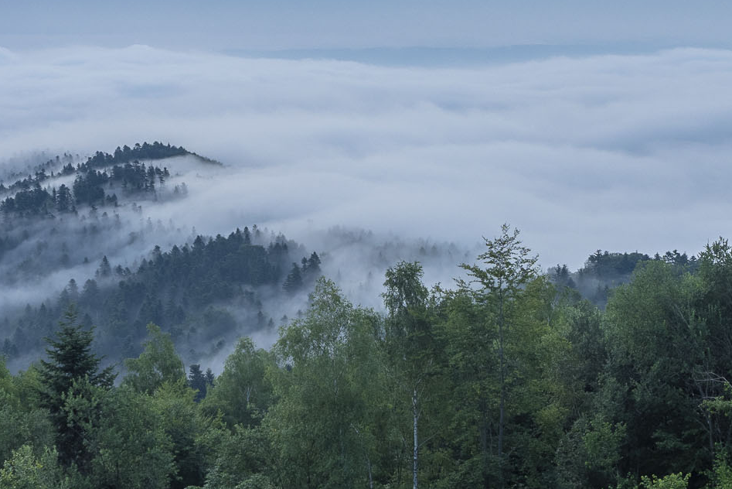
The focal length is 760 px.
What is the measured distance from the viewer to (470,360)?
34.9 meters

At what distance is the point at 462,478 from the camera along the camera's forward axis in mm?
34053

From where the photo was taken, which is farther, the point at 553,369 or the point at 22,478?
the point at 553,369

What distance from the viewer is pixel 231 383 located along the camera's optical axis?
6776cm

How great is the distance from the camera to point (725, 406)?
107 feet

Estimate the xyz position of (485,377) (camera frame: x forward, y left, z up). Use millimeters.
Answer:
(35298, -5539, -6273)

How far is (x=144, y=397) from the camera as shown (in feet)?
146

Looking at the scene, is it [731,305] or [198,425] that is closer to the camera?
[731,305]

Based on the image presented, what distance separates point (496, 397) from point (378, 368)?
7562mm

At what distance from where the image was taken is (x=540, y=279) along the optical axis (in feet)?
119

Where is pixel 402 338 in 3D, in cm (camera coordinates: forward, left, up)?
(3463, -164, -437)

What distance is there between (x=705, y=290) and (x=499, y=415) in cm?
1224

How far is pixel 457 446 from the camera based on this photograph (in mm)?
37814

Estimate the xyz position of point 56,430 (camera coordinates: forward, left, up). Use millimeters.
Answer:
(41226, 17130, -10356)

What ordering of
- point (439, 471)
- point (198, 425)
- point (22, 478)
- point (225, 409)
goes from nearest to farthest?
1. point (22, 478)
2. point (439, 471)
3. point (198, 425)
4. point (225, 409)

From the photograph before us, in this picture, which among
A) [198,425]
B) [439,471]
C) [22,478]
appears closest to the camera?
[22,478]

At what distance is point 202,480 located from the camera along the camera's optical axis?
1963 inches

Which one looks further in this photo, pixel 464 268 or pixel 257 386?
pixel 257 386

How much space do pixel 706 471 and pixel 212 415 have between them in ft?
145

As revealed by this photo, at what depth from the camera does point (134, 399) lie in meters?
41.2

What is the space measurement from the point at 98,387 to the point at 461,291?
67.9 feet

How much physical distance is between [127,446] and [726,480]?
29.0m

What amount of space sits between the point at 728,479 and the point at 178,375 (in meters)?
54.5
